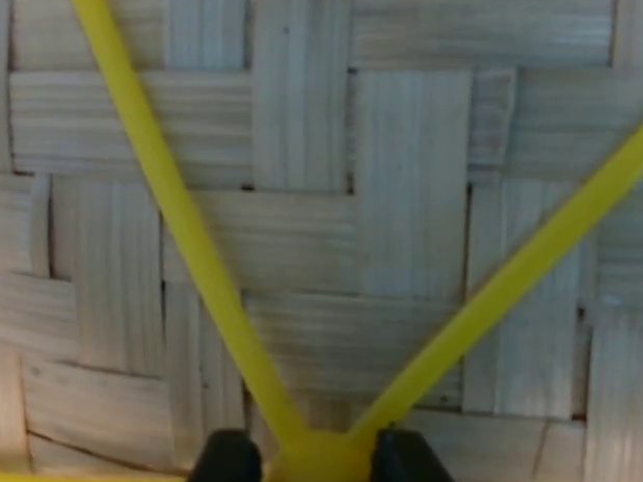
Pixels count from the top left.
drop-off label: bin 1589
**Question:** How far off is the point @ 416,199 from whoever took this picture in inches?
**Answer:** 4.4 inches

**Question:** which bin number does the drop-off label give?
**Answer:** 1589

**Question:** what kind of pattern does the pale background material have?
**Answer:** a basket-like weave

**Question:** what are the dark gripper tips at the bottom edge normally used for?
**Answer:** gripping and holding objects

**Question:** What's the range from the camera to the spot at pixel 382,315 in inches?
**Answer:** 4.5 inches

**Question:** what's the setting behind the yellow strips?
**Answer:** a flat woven surface of pale, wood-like strips

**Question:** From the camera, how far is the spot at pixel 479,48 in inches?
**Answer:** 4.1 inches

